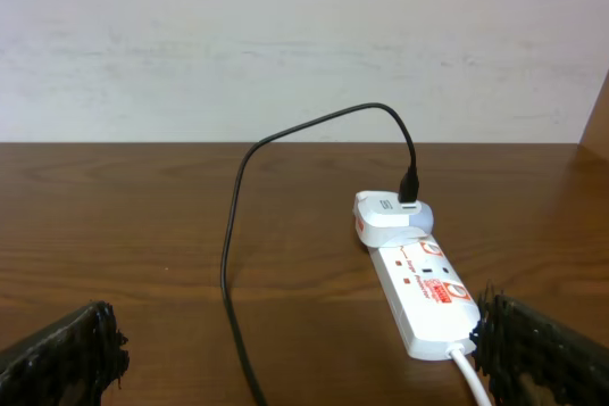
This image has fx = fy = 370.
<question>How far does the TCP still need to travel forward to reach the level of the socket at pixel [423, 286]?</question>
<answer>Around 17.8 cm</answer>
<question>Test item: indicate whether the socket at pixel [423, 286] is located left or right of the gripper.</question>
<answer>Right</answer>
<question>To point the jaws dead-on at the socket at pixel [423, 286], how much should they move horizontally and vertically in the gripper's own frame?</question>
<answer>10.8 cm right, then 12.2 cm down</answer>
